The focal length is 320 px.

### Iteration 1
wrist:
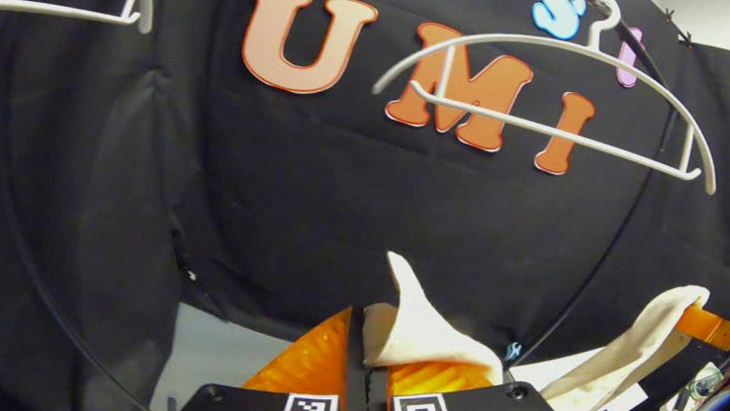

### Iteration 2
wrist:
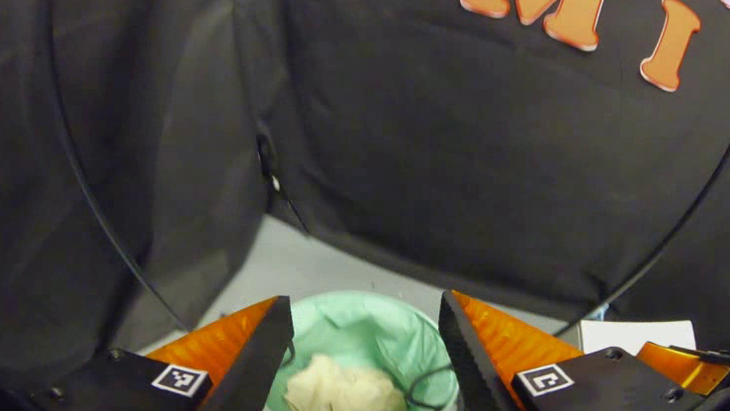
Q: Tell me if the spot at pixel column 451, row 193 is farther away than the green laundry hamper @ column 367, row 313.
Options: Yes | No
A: Yes
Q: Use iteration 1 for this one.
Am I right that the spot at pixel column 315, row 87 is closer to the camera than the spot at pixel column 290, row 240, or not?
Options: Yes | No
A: Yes
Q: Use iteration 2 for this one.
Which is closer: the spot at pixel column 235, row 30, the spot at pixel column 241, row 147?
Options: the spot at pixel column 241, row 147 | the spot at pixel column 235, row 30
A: the spot at pixel column 235, row 30
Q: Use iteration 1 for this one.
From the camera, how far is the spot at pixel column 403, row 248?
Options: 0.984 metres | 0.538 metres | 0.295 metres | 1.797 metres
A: 0.984 metres
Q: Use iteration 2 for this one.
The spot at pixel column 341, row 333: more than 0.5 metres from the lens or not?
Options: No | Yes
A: Yes
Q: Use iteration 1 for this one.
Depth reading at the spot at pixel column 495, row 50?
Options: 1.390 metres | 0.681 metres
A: 0.681 metres
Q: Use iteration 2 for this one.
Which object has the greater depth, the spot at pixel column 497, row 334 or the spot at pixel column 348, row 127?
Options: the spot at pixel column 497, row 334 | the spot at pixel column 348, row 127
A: the spot at pixel column 348, row 127
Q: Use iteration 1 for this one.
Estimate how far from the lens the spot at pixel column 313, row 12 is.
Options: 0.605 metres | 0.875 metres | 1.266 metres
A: 0.605 metres
